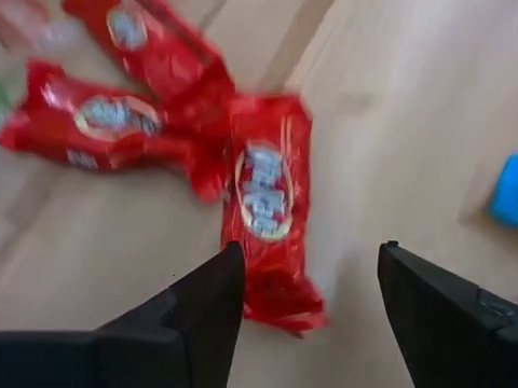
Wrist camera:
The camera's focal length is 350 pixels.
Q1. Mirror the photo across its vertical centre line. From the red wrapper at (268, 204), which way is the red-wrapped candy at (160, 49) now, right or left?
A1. Right.

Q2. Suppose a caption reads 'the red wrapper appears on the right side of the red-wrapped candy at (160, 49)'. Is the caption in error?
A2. No.

